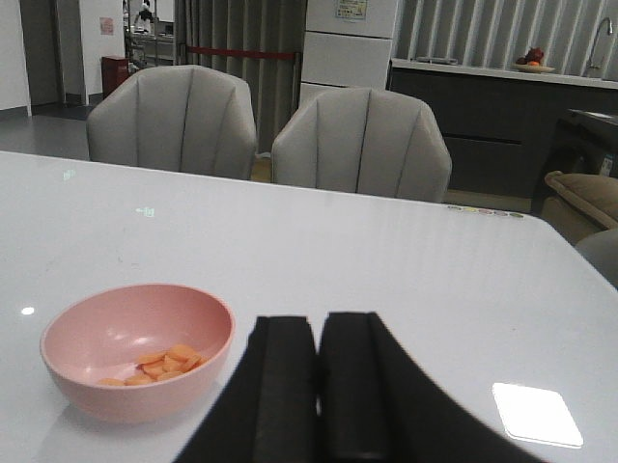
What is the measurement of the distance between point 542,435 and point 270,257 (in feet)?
1.187

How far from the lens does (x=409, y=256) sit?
2.184ft

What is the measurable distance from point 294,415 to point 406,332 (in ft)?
1.388

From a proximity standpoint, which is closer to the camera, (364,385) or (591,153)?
(364,385)

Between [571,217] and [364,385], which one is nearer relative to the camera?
[364,385]

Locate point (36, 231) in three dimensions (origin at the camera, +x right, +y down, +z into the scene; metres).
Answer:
(-0.358, 0.015, 0.634)

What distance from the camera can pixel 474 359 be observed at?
45.5cm

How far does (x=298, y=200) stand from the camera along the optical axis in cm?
84.5

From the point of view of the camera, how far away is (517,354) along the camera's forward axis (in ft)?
1.534

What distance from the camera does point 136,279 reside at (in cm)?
54.0

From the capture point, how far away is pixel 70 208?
2.349 ft

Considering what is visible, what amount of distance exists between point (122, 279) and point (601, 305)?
56.8 cm

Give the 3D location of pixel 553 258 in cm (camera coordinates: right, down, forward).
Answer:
(36.3, 5.6, 70.5)

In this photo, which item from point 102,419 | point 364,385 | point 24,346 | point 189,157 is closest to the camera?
point 364,385

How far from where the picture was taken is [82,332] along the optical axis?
370mm

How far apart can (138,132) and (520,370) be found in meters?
1.251

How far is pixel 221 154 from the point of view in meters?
1.365

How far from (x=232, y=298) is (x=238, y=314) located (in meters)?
0.034

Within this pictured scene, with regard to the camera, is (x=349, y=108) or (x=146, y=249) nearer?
(x=146, y=249)

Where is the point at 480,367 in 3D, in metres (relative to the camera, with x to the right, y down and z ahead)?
(0.161, 0.137, 0.444)

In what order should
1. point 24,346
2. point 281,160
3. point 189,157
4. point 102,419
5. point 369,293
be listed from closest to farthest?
point 102,419, point 24,346, point 369,293, point 281,160, point 189,157

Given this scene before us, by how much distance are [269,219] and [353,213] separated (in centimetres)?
15.0

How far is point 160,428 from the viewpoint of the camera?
34.1cm
